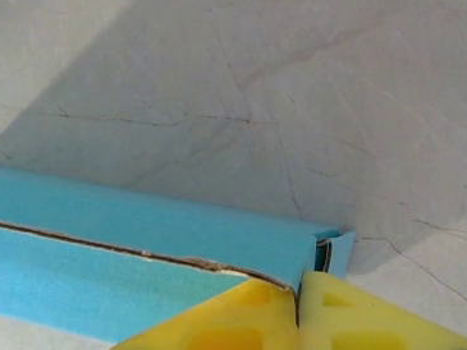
Input: Are my fingertips within 0.04 m of the box near 40,251? True or false?
Output: False
